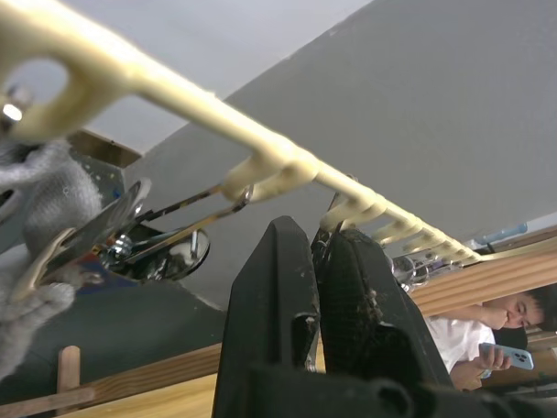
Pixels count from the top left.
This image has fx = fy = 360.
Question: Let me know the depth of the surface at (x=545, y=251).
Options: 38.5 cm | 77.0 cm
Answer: 38.5 cm

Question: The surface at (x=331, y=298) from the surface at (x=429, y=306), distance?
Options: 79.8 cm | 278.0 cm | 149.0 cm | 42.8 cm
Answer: 42.8 cm

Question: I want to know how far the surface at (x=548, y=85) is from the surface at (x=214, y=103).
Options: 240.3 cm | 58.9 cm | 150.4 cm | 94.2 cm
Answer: 58.9 cm

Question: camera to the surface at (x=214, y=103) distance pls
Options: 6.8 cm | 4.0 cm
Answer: 6.8 cm

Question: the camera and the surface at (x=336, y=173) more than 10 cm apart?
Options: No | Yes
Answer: No

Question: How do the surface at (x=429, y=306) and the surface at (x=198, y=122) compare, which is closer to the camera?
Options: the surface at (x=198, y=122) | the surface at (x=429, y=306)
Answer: the surface at (x=198, y=122)

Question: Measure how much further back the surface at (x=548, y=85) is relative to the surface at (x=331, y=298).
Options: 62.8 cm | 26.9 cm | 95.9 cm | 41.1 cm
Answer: 41.1 cm

